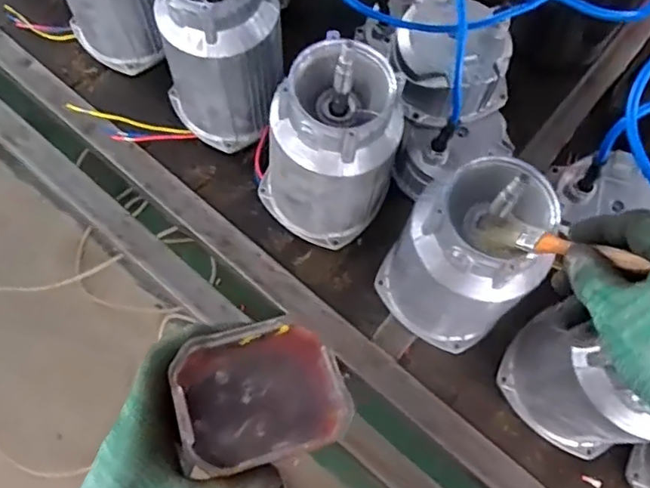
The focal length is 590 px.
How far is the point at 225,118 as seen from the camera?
64.8cm

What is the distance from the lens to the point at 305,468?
1380 mm

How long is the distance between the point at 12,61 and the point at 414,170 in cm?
53.0

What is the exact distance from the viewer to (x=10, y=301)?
4.587 feet

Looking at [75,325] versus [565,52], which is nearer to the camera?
[565,52]

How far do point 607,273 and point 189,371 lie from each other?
0.868ft

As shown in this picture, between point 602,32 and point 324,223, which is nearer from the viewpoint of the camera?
point 324,223

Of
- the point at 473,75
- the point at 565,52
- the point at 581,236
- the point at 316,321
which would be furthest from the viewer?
the point at 565,52

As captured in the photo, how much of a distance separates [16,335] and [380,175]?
1.23 metres

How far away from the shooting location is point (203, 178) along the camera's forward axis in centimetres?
69.2

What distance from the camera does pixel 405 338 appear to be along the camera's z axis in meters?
0.64

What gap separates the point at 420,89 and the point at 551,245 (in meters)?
0.26

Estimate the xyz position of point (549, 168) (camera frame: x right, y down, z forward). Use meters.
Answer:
(0.268, -0.092, 0.704)

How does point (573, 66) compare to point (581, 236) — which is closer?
point (581, 236)

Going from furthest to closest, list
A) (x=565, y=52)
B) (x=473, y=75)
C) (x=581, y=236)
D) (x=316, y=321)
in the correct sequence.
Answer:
(x=565, y=52)
(x=316, y=321)
(x=473, y=75)
(x=581, y=236)

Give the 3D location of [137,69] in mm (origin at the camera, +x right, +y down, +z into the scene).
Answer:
(-234, -217, 714)

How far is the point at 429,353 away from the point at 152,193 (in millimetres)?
357

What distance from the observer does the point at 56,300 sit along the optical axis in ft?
4.62

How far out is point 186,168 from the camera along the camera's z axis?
2.271 ft

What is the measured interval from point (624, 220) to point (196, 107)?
441mm

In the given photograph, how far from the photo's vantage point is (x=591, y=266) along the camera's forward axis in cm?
36.4

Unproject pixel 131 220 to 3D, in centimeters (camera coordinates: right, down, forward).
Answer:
(-21.8, -2.6, 65.3)

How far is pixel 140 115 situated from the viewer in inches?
29.71
